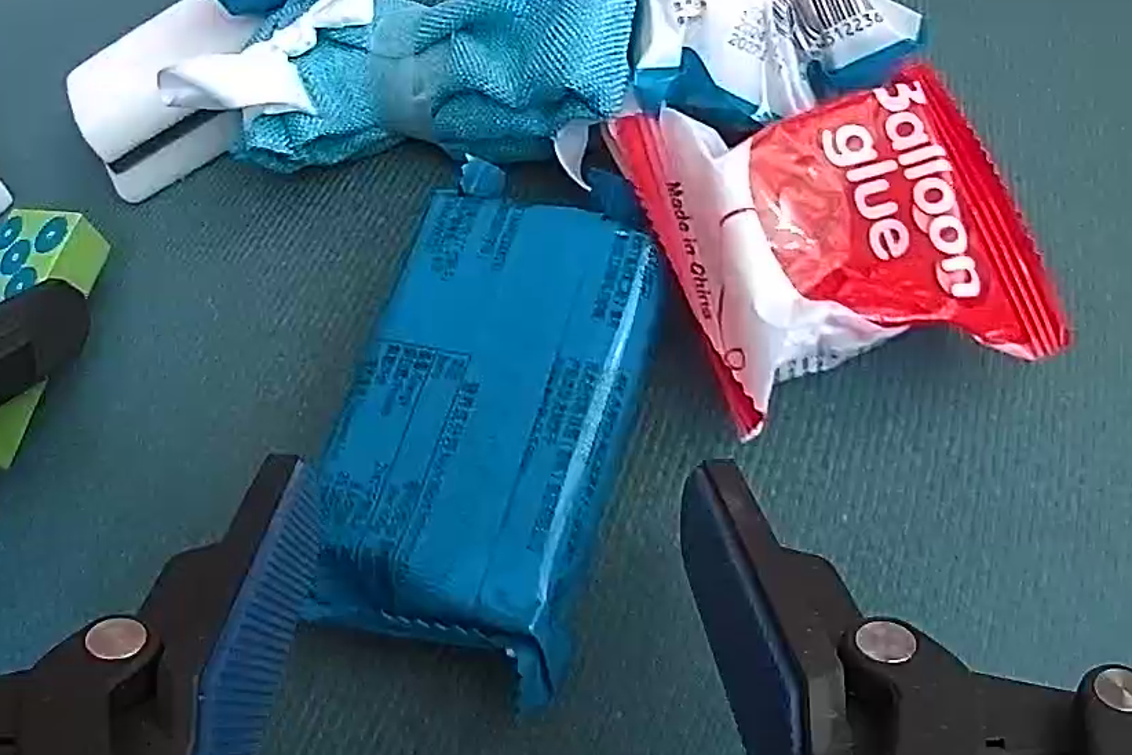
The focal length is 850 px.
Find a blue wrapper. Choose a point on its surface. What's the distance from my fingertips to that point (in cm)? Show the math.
Where the fingertips would meet: pixel (501, 487), depth ≈ 12.9 cm
Blue wrapper: pixel (474, 453), depth ≈ 13.2 cm
Ahead = object depth - fingertip depth = 13.2 - 12.9 = 0.3 cm
Right of the fingertips ≈ -0.4 cm
Down from the fingertips ≈ -0.5 cm
Straight-line distance = √(ahead² + right² + down²) = √(0.3² + (-0.4)² + (-0.5)²) = 0.7 cm
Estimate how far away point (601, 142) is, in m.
0.17
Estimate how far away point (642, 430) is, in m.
0.15
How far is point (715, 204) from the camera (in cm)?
14.1
